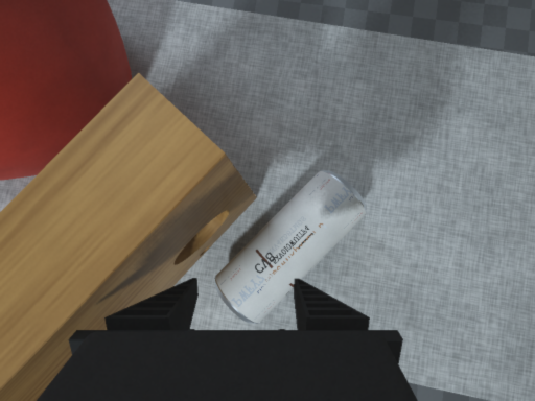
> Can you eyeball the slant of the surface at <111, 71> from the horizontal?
77 degrees
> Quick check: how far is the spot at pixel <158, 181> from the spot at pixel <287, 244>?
0.129 meters
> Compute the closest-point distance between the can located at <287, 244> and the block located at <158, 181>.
0.023 meters
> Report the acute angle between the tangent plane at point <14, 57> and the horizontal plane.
87 degrees
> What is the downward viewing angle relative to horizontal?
84 degrees
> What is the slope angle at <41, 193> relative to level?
0 degrees
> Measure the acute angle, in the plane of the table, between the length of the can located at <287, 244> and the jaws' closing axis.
45 degrees
